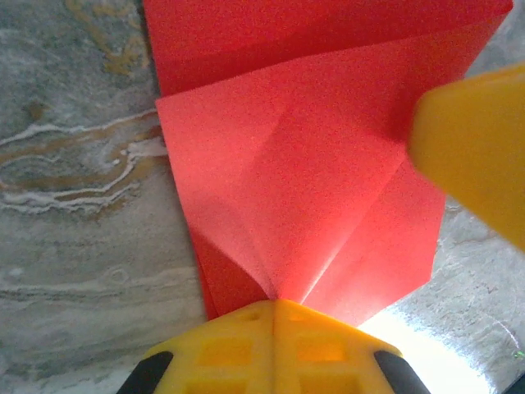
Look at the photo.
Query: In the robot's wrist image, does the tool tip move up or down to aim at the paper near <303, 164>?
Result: up
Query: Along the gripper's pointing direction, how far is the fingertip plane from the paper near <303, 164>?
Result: 6 mm
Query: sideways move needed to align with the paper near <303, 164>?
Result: right 8 mm
